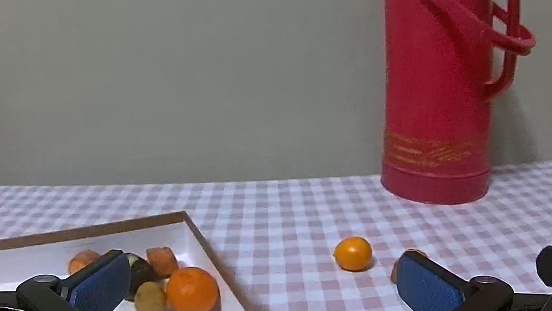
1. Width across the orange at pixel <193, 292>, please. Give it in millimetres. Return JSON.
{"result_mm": 40}
